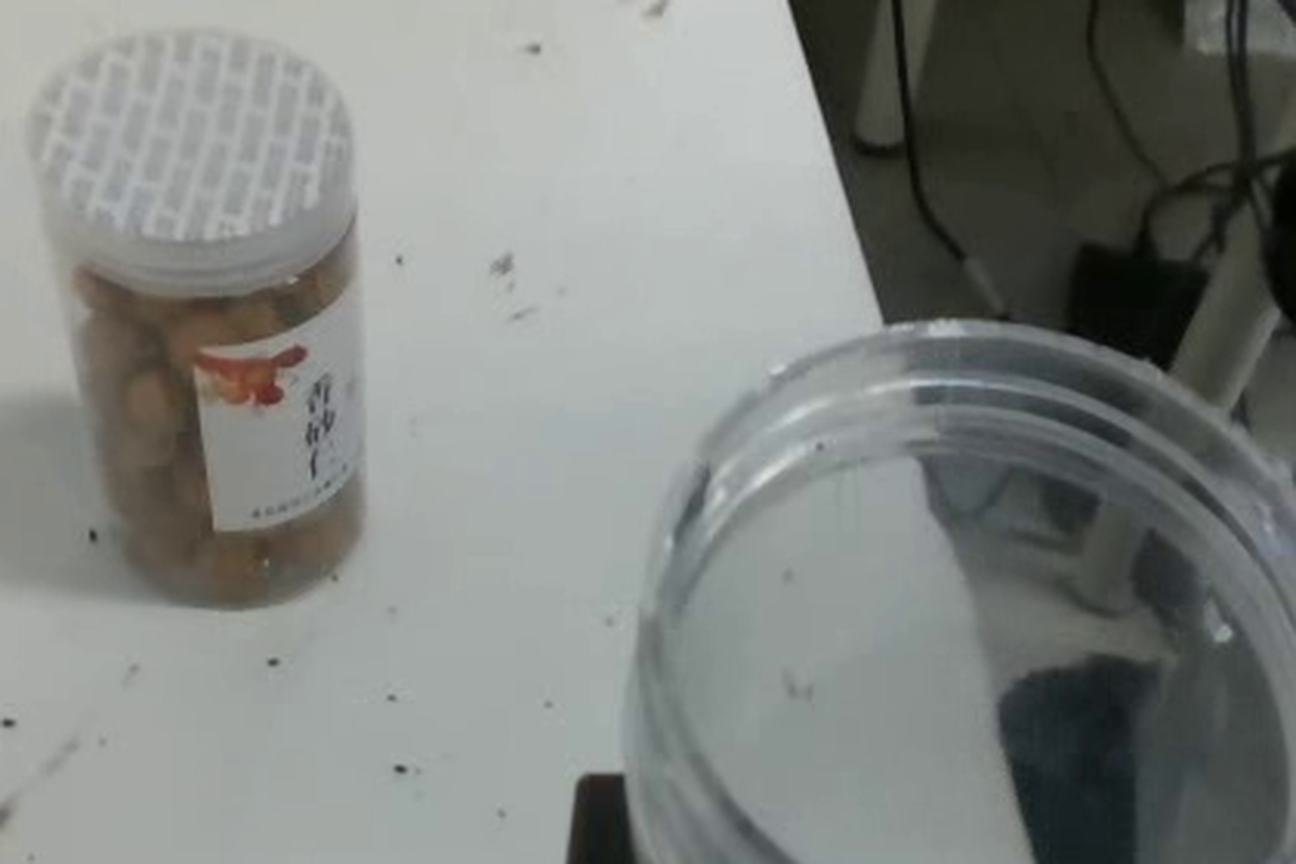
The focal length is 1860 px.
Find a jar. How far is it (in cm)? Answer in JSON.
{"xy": [192, 152], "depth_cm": 37.4}
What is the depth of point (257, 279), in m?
0.374
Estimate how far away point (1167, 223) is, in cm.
139.4
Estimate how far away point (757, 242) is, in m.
0.551
